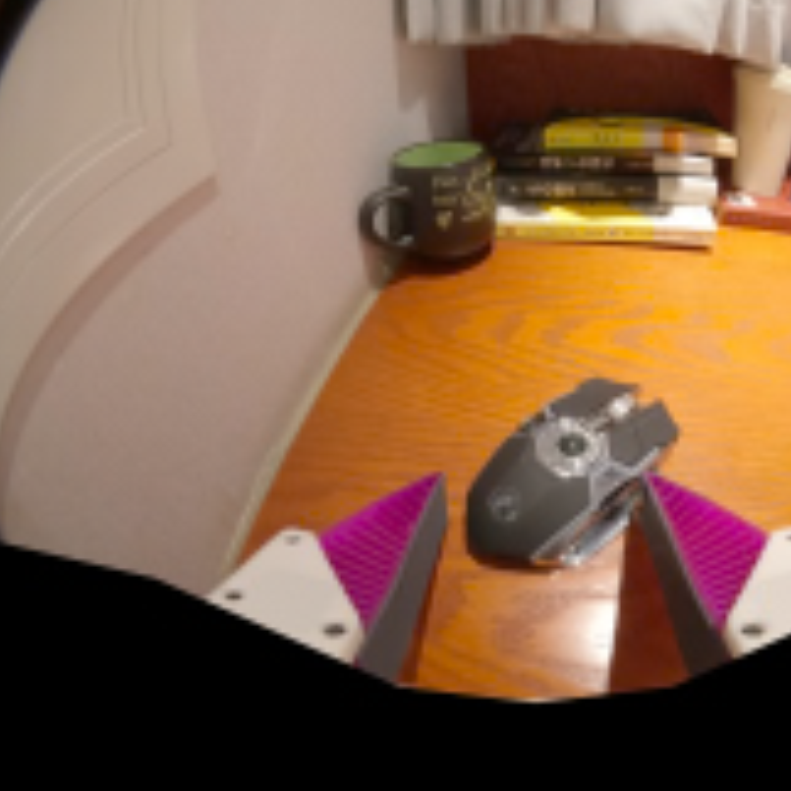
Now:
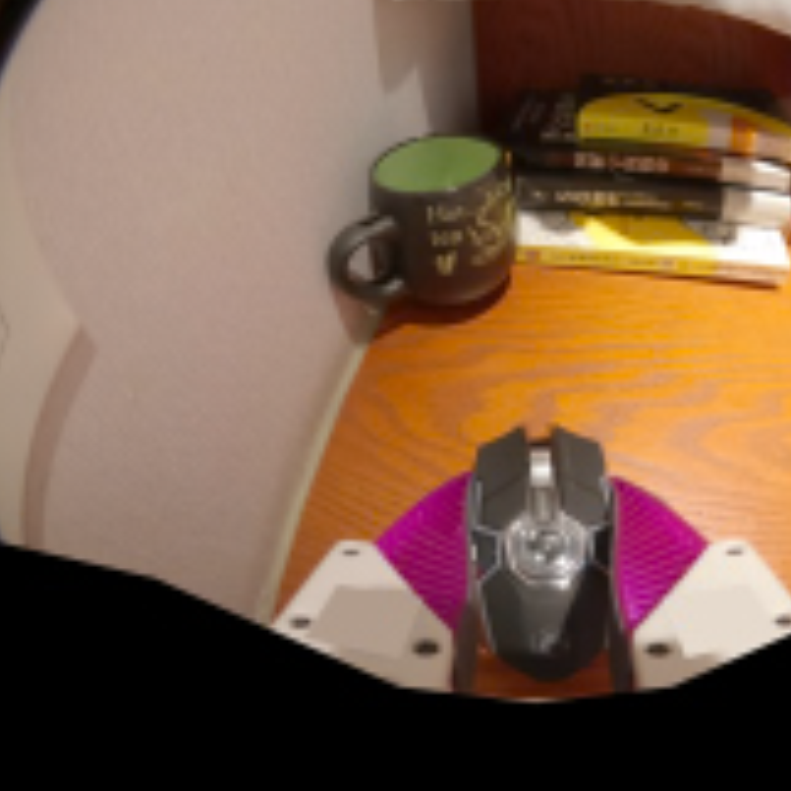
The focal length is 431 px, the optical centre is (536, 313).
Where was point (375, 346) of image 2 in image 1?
[387, 290]
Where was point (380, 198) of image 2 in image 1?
[398, 174]
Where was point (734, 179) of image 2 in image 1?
[665, 169]
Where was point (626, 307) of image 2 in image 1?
[581, 262]
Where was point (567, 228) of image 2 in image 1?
[536, 213]
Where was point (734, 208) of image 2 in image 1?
[667, 191]
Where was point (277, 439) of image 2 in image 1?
[310, 327]
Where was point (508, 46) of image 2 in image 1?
[494, 87]
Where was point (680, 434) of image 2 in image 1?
[619, 335]
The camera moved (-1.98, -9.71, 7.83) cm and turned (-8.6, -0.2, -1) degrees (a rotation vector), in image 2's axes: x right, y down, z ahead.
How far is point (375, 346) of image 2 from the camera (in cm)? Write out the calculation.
Same point in image 1: (387, 290)
Lens distortion: too large to triangulate
Depth by eye ~ 27.4 cm
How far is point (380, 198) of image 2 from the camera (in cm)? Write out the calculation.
Same point in image 1: (398, 174)
Lens distortion: too large to triangulate
Depth by eye ~ 22.6 cm
